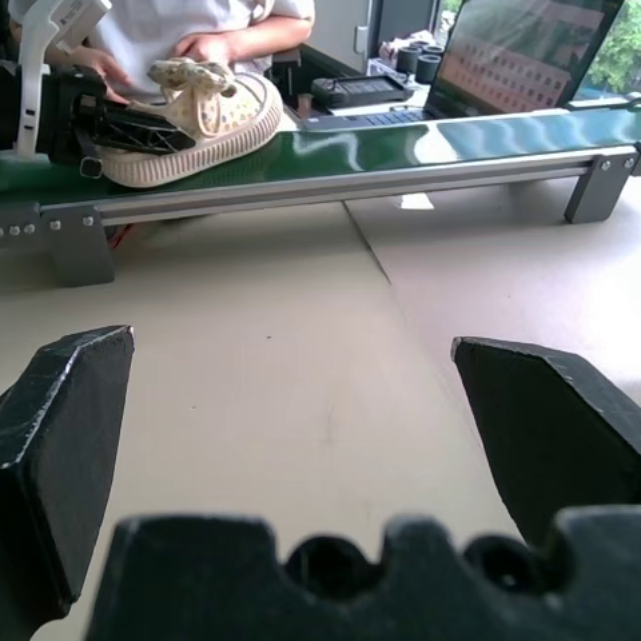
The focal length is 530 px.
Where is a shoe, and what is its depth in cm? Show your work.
Location: (230, 112)
Edges: (167, 60), (204, 170)
Apparent size = √((204 − 167)² + (170 − 60)²) = 116 px
Actual size ≈ 7.3 cm
Distance = focal length × actual size ÷ apparent size = 530 × 7.3 ÷ 116 = 33.4 cm
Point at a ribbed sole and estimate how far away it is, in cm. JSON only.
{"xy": [132, 170], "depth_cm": 34.5}
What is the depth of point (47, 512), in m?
0.061
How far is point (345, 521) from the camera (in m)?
0.245
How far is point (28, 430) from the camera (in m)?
0.061
